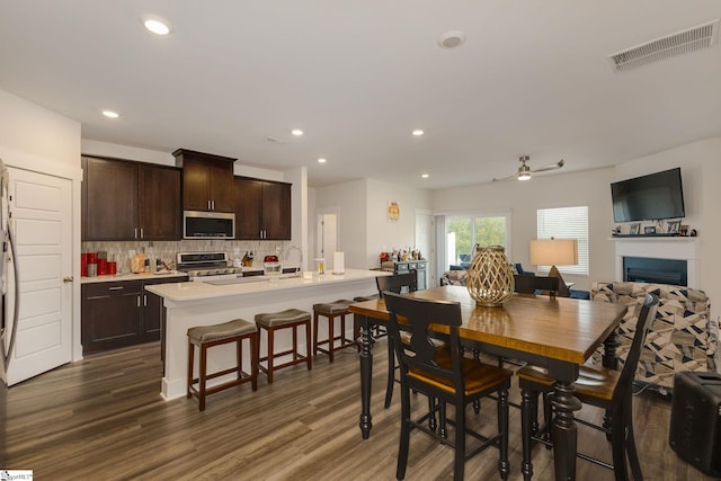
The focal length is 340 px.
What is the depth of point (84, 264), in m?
4.242
